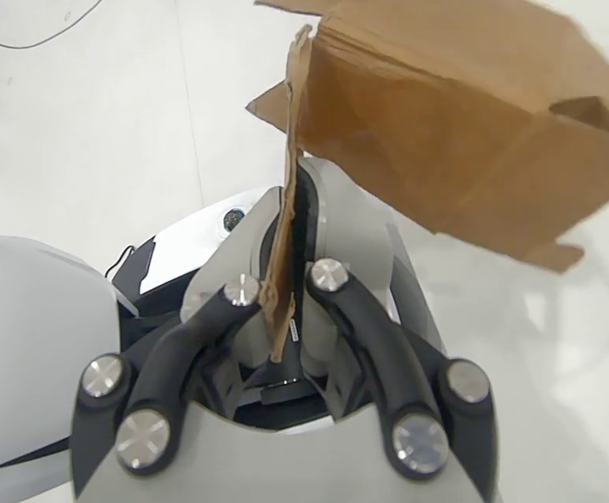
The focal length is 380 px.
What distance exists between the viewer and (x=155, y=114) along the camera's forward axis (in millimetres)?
1542

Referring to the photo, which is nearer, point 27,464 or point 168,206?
point 27,464

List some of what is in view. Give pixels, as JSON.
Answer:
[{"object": "carton", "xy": [454, 117]}]

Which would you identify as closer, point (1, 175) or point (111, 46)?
point (111, 46)

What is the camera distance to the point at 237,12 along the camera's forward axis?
4.682ft

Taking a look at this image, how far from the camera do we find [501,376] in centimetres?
26.1

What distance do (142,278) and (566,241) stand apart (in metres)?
0.749

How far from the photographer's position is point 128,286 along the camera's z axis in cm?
81.5

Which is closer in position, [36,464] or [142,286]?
[36,464]

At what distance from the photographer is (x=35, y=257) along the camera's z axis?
13.06 inches

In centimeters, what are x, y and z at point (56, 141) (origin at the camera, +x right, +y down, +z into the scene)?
(-131.1, -58.1, 185.3)

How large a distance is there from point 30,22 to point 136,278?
281.3 cm

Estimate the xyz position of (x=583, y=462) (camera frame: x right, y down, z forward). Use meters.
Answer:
(0.162, 0.121, 0.237)

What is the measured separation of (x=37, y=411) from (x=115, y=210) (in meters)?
1.415

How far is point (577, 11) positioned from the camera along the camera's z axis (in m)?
0.248

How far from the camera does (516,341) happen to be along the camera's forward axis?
0.258 m

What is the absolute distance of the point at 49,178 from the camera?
1.829 metres

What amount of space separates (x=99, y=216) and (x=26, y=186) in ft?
2.383
